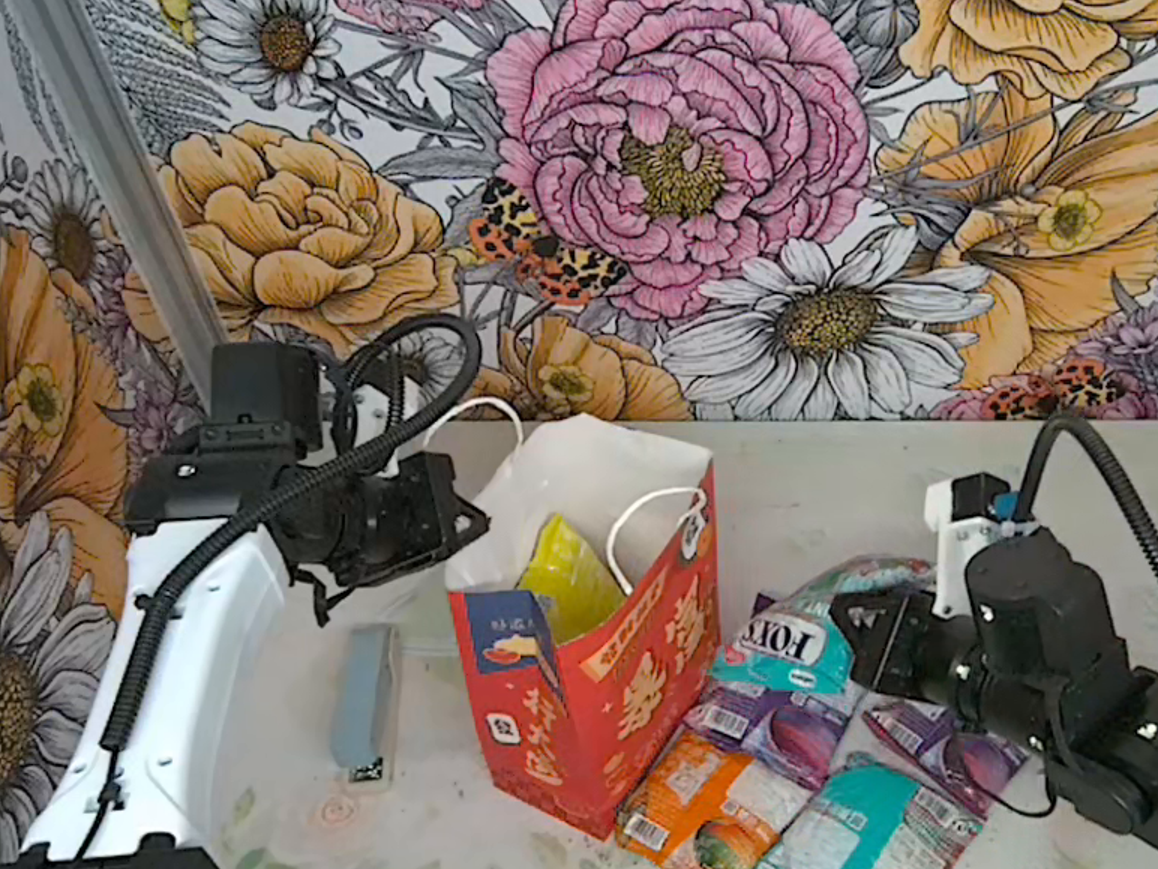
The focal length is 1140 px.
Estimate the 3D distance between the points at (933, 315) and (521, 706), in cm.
59.6
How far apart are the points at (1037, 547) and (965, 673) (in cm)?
9.5
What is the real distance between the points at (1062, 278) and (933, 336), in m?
0.140
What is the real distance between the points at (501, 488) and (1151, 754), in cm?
50.4
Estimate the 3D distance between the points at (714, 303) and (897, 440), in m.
0.254
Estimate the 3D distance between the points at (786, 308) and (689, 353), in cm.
11.5
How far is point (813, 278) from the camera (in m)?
1.131
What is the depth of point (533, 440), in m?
0.874
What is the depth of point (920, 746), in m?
0.965
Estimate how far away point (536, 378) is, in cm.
123.1
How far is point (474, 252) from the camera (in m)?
1.106
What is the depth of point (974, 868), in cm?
92.6
